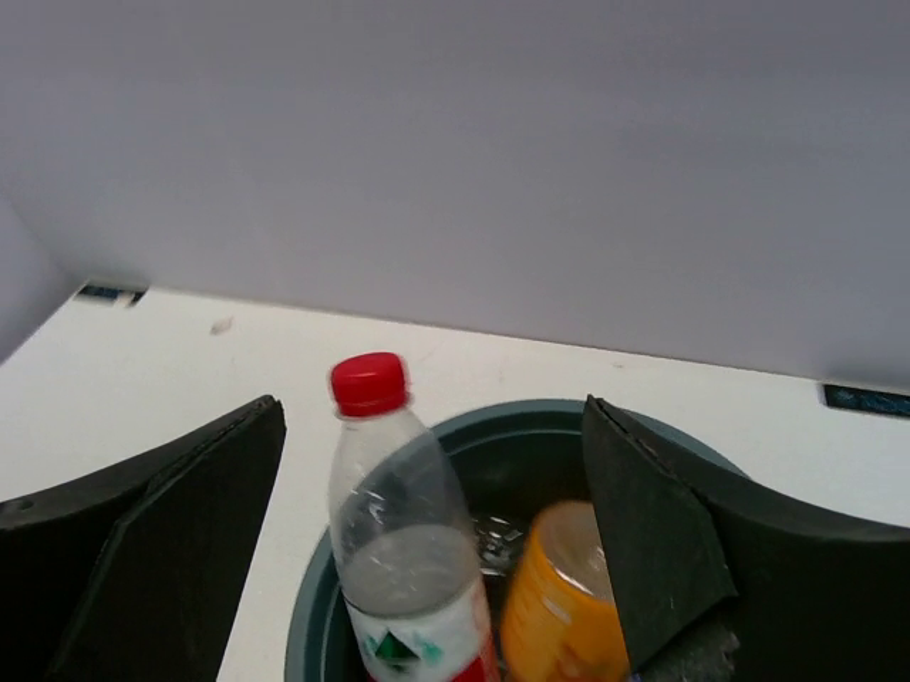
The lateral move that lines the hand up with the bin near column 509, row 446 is 3.8cm to the right.
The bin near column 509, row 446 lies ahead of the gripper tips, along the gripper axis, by 8.3cm.
